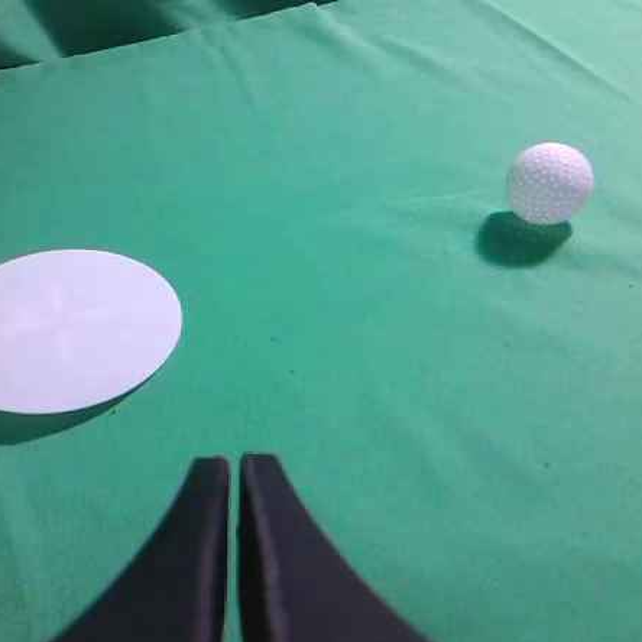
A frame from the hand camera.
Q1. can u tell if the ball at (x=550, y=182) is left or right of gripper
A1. Right.

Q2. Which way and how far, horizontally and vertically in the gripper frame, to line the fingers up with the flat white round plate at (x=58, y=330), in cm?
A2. 8.5 cm left / 5.6 cm down.

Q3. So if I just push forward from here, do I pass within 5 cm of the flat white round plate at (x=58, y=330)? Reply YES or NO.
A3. NO.

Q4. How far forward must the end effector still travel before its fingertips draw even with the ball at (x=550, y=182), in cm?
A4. 25.0 cm.

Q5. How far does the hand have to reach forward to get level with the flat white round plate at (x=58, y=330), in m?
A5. 0.222 m.

